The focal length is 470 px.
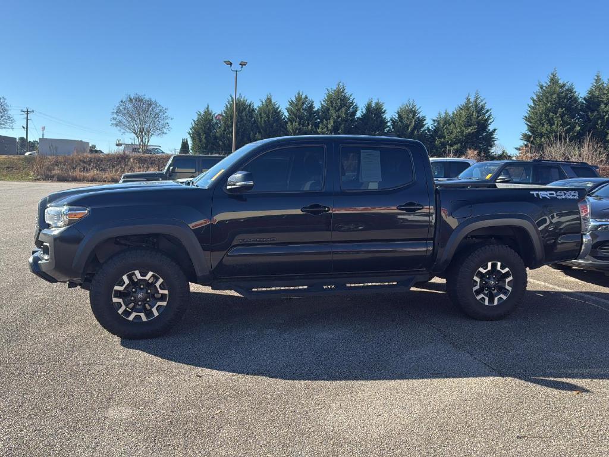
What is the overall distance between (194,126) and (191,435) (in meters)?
46.7

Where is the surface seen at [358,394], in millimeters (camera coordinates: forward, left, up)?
(3383, -386, -1188)

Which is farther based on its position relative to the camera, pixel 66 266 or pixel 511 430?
pixel 66 266

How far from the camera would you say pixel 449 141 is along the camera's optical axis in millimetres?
41844

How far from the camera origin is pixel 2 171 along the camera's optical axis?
40.6m

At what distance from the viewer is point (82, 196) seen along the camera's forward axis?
170 inches

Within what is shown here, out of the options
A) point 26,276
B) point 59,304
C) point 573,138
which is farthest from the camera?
point 573,138

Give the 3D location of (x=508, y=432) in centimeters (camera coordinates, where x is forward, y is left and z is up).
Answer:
(292, -126, -126)

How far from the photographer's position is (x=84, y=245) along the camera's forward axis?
4.19 metres

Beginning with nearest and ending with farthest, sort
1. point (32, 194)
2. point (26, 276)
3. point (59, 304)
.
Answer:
point (59, 304)
point (26, 276)
point (32, 194)

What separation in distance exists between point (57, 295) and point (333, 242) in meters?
3.52

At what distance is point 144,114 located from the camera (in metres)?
58.8

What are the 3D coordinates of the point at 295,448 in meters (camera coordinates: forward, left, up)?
(2.72, 0.05, -1.27)

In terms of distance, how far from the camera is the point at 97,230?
4219mm

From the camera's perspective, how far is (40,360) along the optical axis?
386cm

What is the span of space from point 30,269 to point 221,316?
1893 millimetres

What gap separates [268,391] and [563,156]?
1193 inches

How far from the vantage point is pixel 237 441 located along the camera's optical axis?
2.78 meters

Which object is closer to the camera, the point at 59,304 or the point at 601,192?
the point at 59,304

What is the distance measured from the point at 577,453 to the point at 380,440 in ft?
3.64

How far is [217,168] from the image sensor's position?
16.5 ft

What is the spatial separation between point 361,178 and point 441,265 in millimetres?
1231

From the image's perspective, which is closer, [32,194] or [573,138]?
[32,194]
